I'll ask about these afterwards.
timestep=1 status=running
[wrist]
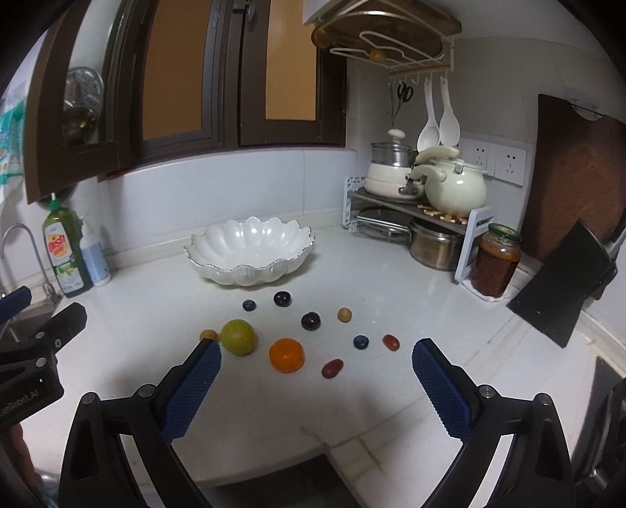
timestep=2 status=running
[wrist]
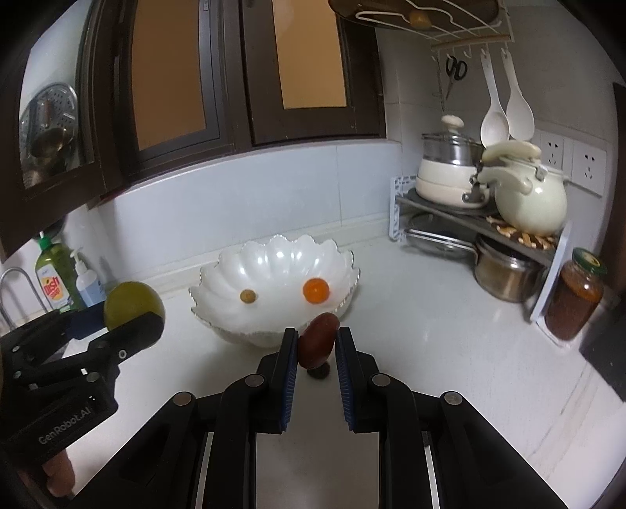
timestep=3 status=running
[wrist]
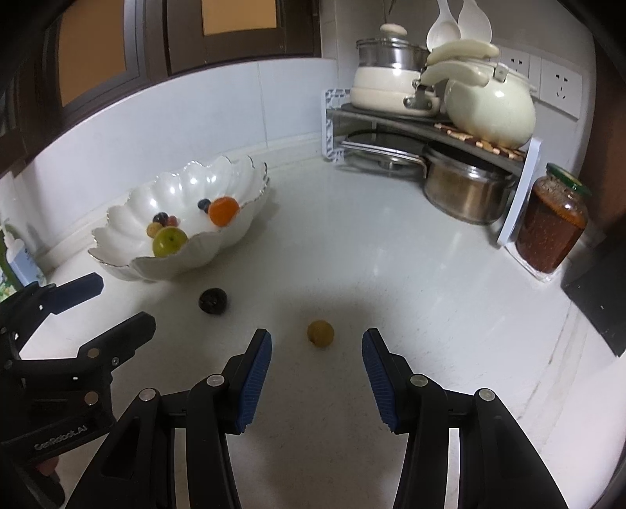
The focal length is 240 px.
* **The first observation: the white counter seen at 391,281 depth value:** 48.5 centimetres
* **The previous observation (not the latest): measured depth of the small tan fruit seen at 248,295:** 41.2 centimetres
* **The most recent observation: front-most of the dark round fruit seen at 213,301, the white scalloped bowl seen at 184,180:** the dark round fruit
